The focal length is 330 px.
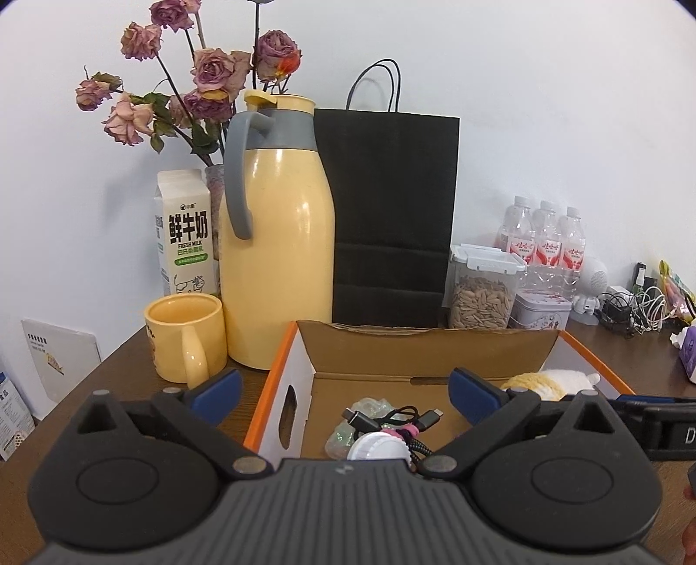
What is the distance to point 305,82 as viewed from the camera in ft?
1.593

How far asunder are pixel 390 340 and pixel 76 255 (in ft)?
2.564

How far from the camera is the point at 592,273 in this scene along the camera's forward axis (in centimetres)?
51.6

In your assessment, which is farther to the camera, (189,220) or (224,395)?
(189,220)

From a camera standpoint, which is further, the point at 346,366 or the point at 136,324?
the point at 136,324

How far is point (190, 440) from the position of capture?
6.6 centimetres

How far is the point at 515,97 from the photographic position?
47.3 cm

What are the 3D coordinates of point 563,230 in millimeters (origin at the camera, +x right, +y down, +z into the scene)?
(427, -118, 526)

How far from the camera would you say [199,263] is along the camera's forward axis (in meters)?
0.432

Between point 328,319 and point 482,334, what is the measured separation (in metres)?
0.186

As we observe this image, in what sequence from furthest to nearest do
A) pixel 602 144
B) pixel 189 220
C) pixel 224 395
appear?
pixel 602 144, pixel 189 220, pixel 224 395

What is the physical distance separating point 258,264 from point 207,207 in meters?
0.166

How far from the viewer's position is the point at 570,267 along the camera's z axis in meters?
0.517

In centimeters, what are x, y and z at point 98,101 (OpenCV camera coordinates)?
(-39.7, -30.5, 33.7)

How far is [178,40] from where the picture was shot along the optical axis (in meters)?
0.446

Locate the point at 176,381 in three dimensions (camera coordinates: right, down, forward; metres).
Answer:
(-0.191, 0.102, 0.322)

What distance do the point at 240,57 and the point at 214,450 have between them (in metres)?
0.425

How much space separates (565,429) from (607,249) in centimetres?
73.8

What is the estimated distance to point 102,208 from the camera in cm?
56.6

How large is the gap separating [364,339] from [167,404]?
10.73 inches

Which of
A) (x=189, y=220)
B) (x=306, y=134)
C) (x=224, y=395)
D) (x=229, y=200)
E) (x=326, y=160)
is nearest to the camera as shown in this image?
(x=224, y=395)

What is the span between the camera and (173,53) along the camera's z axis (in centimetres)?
45.6

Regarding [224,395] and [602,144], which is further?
[602,144]
